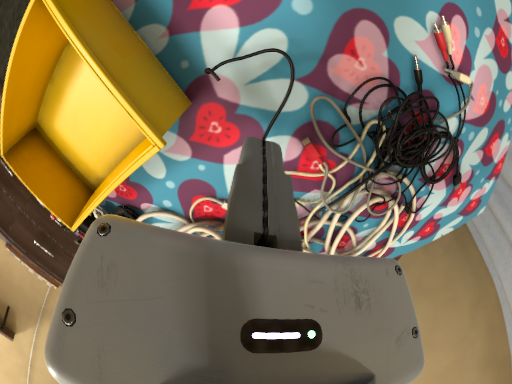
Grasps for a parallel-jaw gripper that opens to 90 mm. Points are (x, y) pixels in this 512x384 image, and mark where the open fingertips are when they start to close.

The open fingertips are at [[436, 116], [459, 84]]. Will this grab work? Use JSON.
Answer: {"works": false, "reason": "finger_hits_object"}

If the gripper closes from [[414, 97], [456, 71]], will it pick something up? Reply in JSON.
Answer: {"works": false, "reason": "finger_hits_object"}

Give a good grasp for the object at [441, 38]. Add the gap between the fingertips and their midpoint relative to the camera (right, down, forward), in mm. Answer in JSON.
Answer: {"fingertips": [[436, 77], [459, 49]], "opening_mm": 49, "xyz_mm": [179, -120, 90]}

